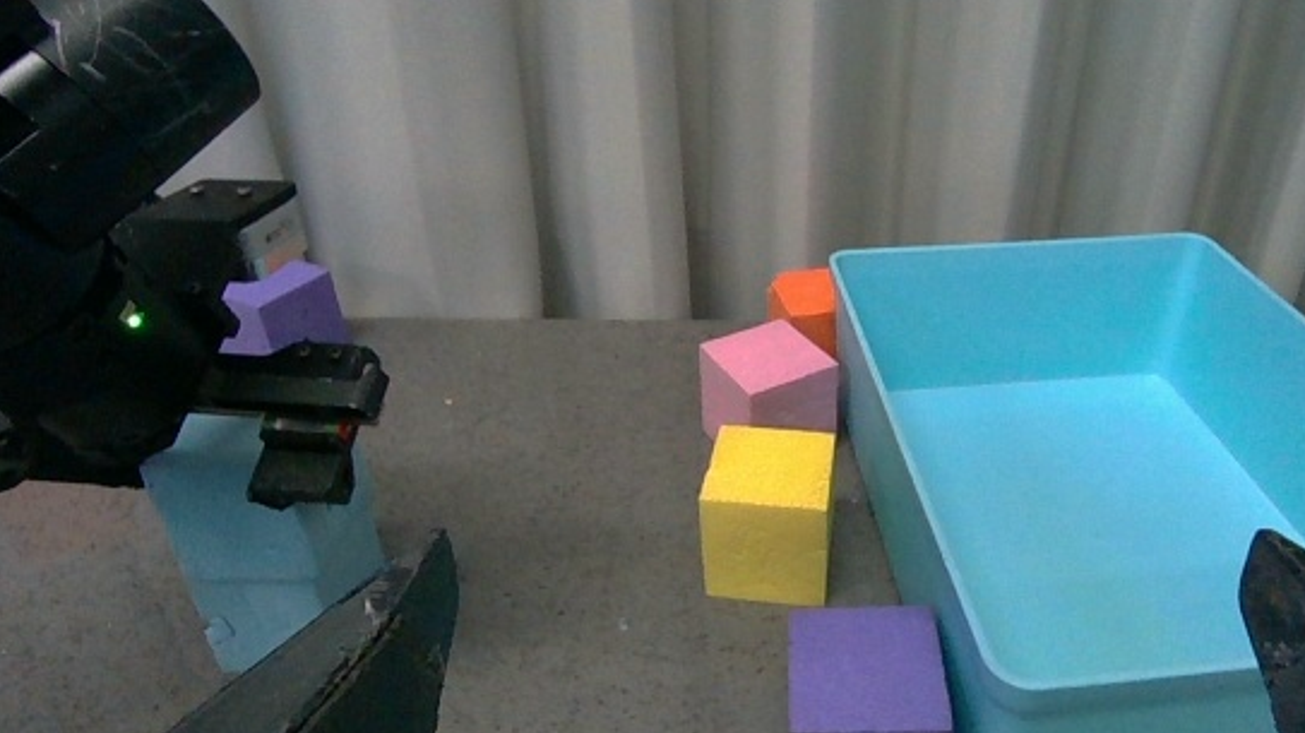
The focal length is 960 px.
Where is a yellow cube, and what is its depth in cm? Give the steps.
Position in the image: (767, 486)
Edges: (758, 599), (772, 429)
Apparent span = √((772 - 758)² + (599 - 429)²) = 171 px
Actual span ≈ 8.2 cm
Depth = focal length · actual span / apparent span = 960 · 8.2 / 171 = 46.0 cm
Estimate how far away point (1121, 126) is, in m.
0.67
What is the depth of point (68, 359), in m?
0.28
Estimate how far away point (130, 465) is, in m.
0.34
